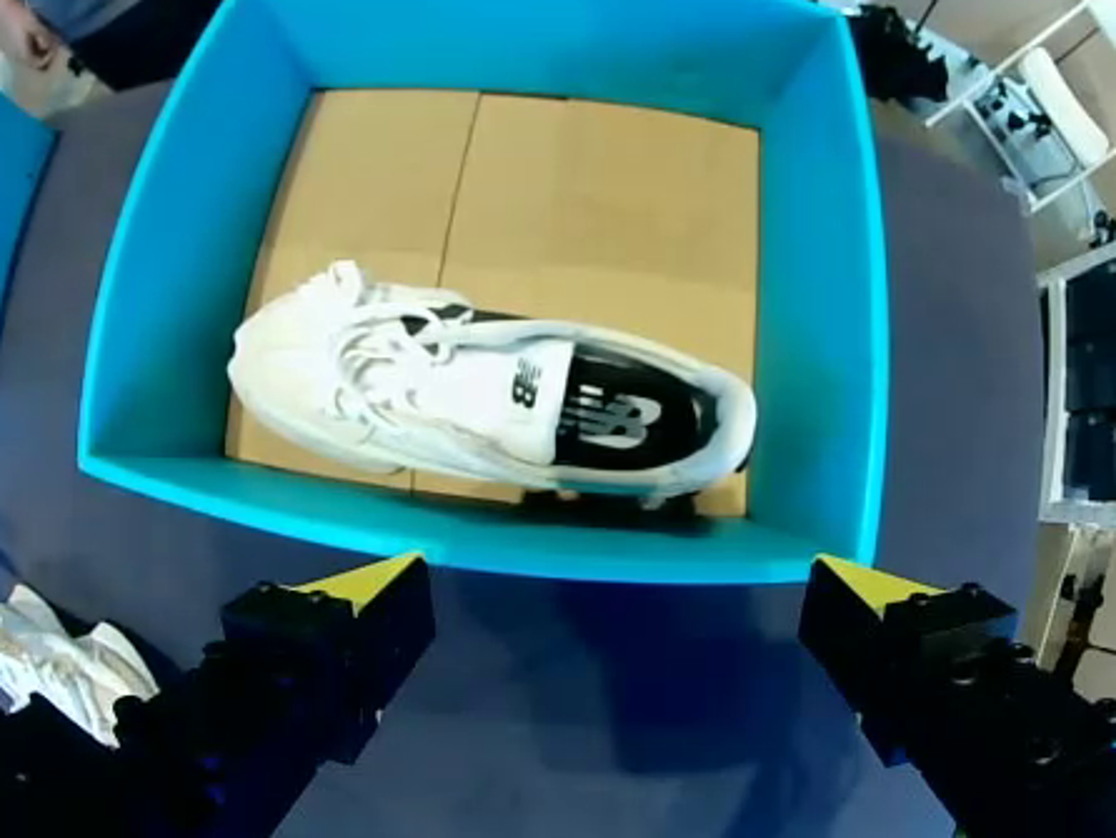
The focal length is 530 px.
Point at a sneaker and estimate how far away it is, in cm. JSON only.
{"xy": [381, 376], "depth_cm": 22.5}
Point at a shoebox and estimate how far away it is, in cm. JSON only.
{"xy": [661, 43], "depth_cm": 28.4}
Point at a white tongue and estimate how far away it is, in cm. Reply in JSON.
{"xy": [494, 393], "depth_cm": 21.7}
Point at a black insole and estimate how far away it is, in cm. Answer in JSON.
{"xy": [631, 419], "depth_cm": 27.5}
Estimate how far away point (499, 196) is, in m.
0.333
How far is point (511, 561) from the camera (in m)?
0.174
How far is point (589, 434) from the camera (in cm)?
26.4
